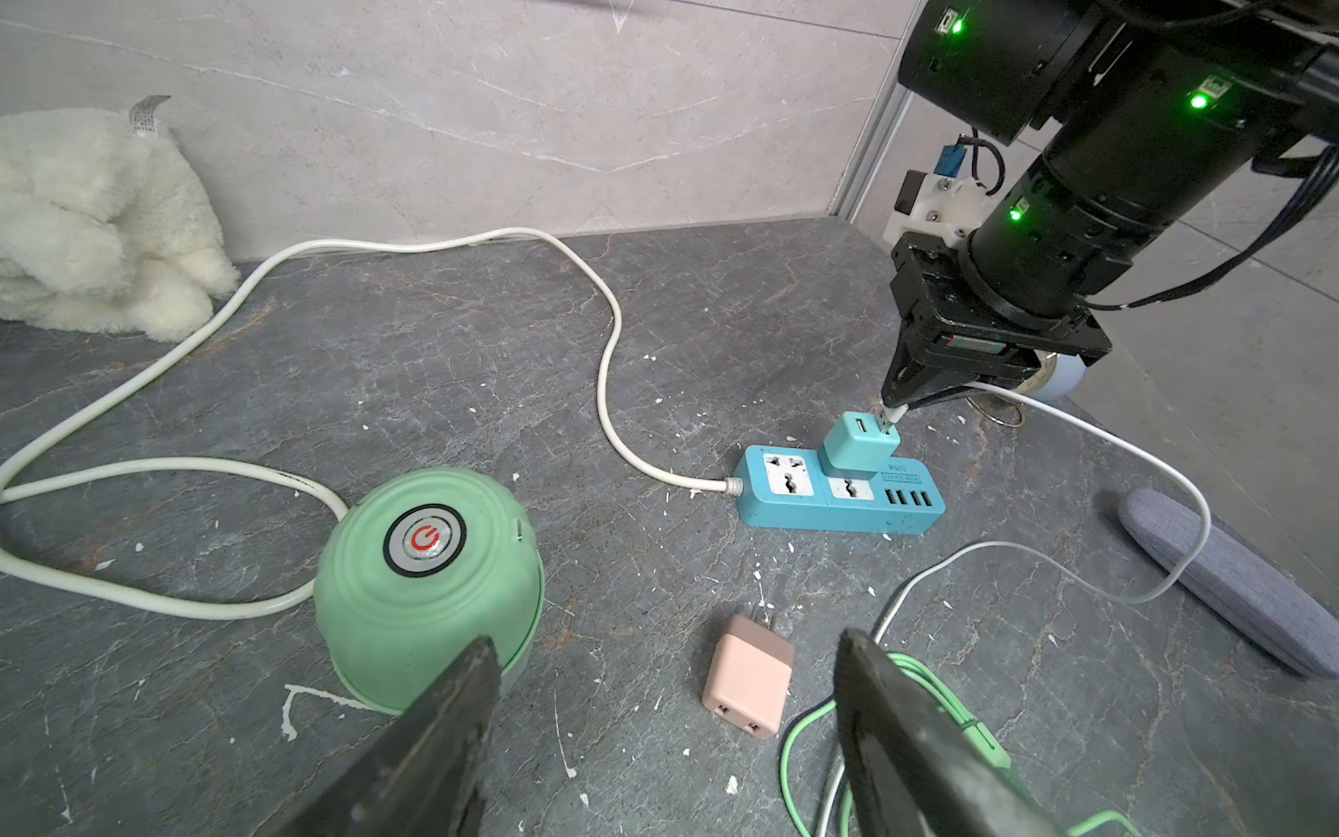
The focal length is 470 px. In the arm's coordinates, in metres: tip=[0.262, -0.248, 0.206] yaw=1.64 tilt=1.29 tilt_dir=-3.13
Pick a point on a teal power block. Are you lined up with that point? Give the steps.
Teal power block: pixel (792, 495)
Going straight down, the gripper lands at: (591, 819)
Error right in the picture ≈ 0.124 m
Error up in the picture ≈ 0.169 m
Picture right, in the arm's axes = (cos(yaw), sin(yaw)) = (cos(1.64), sin(1.64)) = (-0.069, 0.998)
Picture up, in the arm's axes = (-sin(yaw), cos(yaw)) = (-0.998, -0.069)
Move = error right × picture right + error up × picture up = 0.124 × (-0.069, 0.998) + 0.169 × (-0.998, -0.069) = (-0.177, 0.112) m
New position = tip + move = (0.262, -0.248) + (-0.177, 0.112) = (0.085, -0.136) m
Distance to move = √((-0.177)² + 0.112²) = 0.209 m
Lined up (within 0.02 m)? 0.209 ≥ 0.02, so no
